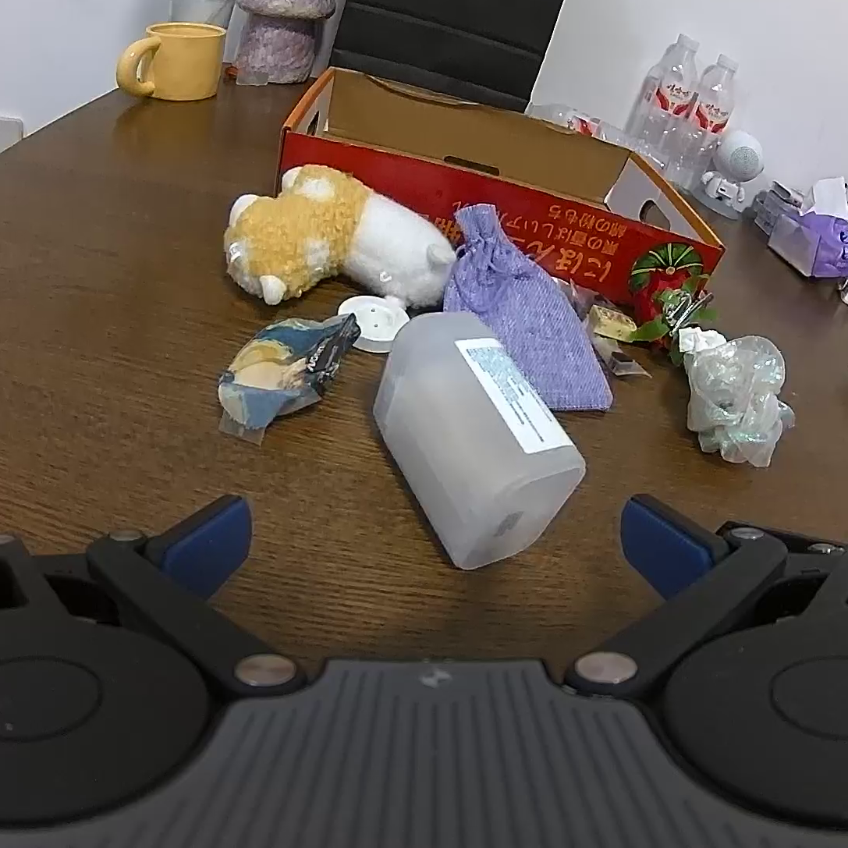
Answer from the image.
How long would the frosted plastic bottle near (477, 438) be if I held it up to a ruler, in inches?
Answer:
3.8in
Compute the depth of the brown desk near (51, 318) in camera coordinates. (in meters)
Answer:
0.257m
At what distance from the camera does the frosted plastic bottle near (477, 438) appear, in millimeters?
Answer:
193mm
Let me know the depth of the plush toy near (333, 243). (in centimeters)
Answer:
31.3cm
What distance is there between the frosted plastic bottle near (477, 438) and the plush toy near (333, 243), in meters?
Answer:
0.166m
